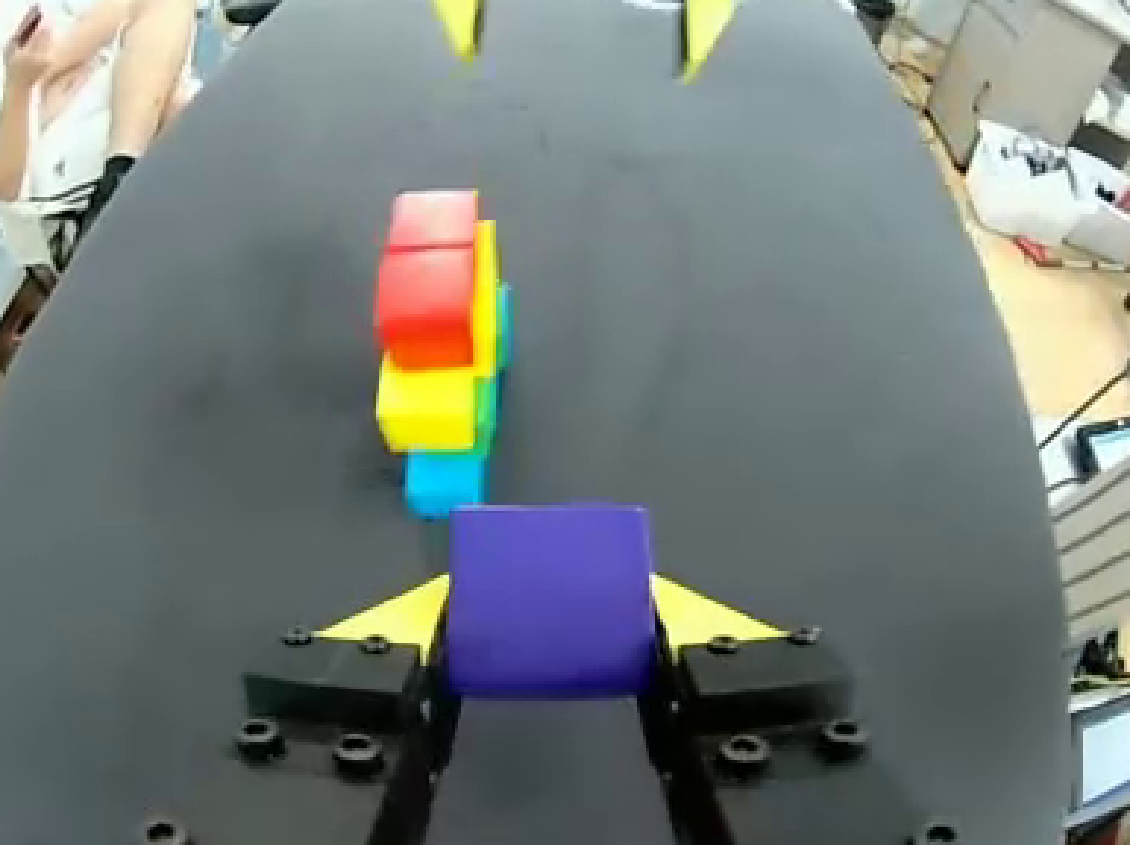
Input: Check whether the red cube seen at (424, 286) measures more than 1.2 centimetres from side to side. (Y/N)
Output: Y.
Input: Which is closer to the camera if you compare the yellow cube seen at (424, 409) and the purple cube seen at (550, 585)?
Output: purple cube
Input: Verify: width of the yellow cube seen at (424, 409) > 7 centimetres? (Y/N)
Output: N.
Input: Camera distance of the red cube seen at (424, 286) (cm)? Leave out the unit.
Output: 20.0
